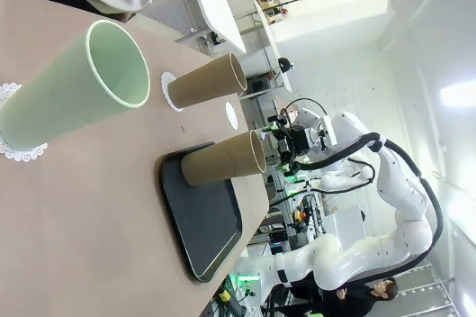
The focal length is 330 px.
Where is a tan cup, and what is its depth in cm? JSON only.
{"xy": [218, 78], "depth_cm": 61.9}
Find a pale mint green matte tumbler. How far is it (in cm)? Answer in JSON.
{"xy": [97, 80], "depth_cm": 22.9}
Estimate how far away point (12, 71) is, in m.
0.32
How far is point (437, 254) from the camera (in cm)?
360.3
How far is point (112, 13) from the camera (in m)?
0.70
